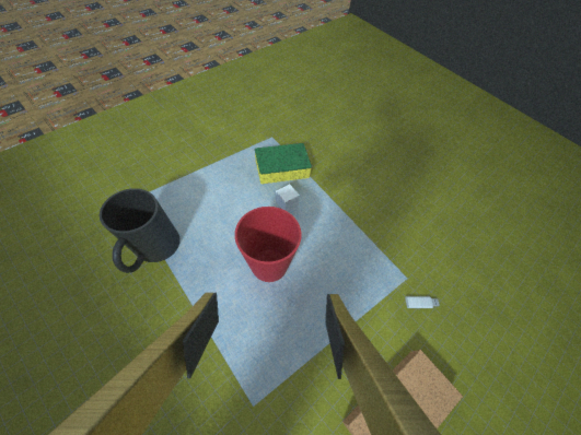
Prompt: What forward advance puts the fingertips level with the box near (x=425, y=392)? Measure in centimetres. Don't use digits.
Response: thirteen centimetres

Prompt: What forward advance puts the fingertips level with the cup near (x=268, y=240)? Measure in centimetres. Don't use digits.
Response: twenty-eight centimetres

Prompt: What forward advance puts the fingertips level with the cube near (x=287, y=198)? Measure in centimetres. Don't use digits.
Response: thirty-three centimetres

Prompt: What forward advance puts the fingertips level with the sponge near (x=282, y=163)? Measure in centimetres. Don't use digits.
Response: thirty-nine centimetres

